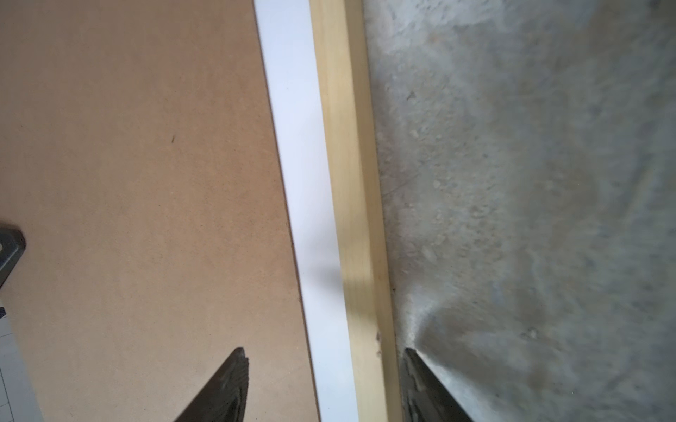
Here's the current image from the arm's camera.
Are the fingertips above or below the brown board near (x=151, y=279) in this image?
Below.
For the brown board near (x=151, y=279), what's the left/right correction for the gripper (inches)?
5 to the left
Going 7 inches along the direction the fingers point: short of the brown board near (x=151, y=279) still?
No.
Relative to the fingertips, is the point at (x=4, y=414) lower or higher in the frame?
Lower.
